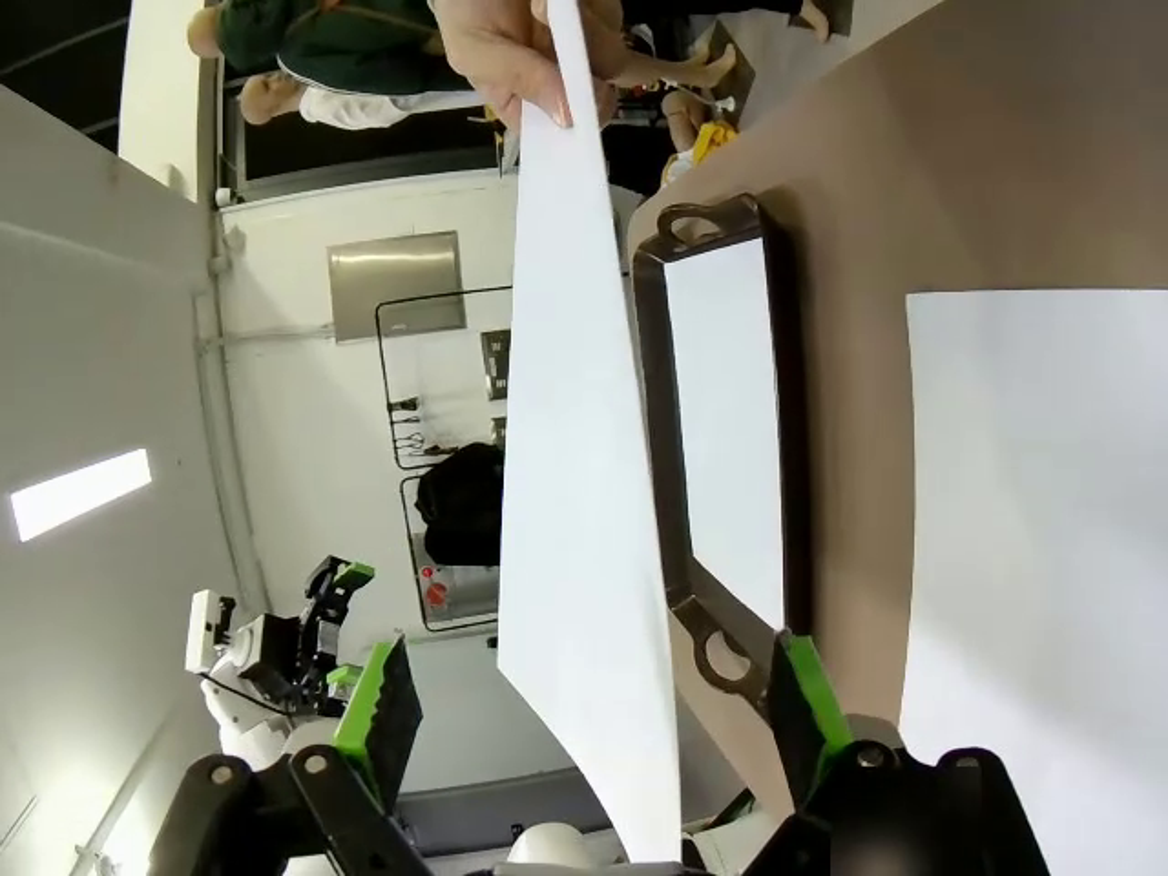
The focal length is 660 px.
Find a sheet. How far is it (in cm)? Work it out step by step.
Location: (719, 305)
Edge pixels: (713, 250), (746, 606)
Size in pixels = √((746 - 713)² + (606 - 250)²) = 358 px
Real size ≈ 29.8 cm
Depth = focal length × real size / size in pixels = 660 × 29.8 / 358 = 54.9 cm
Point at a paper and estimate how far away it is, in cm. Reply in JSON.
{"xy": [1041, 387], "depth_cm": 21.8}
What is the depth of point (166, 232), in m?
2.998
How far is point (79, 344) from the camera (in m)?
2.168
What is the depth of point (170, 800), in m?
2.221
